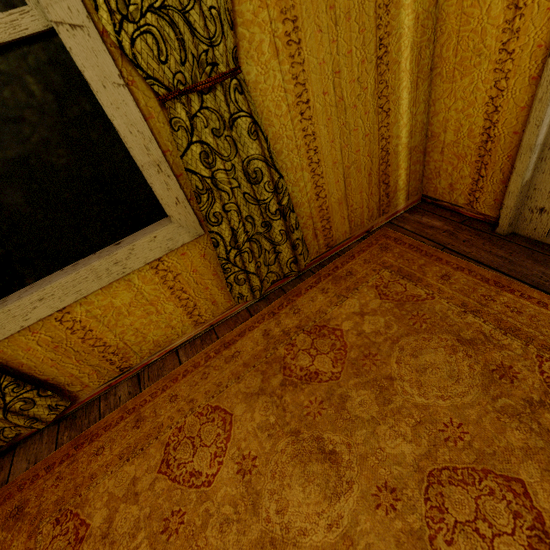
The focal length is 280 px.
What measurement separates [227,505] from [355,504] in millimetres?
461

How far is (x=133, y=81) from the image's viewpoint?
3.17ft

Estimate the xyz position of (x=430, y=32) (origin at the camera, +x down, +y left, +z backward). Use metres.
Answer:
(-1.24, -0.80, -1.41)

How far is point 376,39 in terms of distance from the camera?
4.26ft

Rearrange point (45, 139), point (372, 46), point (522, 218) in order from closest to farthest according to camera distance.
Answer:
point (45, 139) < point (372, 46) < point (522, 218)

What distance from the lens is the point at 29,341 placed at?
4.04ft

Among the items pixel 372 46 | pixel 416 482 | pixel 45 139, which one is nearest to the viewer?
pixel 416 482

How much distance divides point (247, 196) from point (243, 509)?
4.08 feet

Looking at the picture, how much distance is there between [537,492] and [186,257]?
1.55 meters

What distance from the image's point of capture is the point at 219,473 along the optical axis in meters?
1.09

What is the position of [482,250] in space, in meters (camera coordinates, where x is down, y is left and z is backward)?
(-0.14, -1.18, -1.57)

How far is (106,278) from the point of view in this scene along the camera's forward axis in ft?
4.04

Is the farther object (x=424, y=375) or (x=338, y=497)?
(x=424, y=375)

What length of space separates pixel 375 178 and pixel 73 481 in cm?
222

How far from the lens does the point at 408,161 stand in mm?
1796

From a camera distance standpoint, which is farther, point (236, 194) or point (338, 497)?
point (236, 194)

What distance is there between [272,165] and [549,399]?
139 cm

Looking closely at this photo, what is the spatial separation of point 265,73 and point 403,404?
4.81 feet

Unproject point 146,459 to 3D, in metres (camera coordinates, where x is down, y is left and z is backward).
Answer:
(0.81, 0.57, -1.21)

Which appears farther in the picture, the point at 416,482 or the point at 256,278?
the point at 256,278

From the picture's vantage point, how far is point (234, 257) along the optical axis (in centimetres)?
138

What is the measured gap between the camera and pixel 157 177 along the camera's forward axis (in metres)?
1.14

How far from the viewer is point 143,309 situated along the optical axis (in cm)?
142
